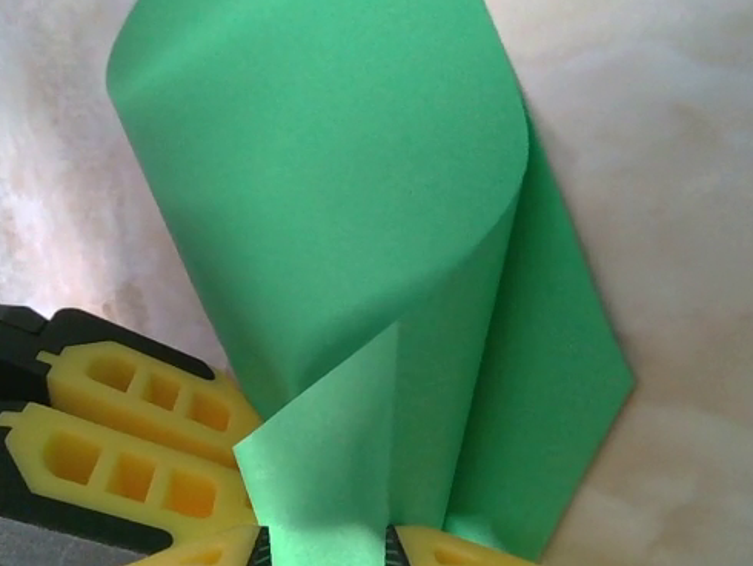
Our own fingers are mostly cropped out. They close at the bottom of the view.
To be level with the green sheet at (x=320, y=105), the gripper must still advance 42 mm.
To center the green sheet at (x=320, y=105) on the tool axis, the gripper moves 1 mm to the left and 61 mm up.
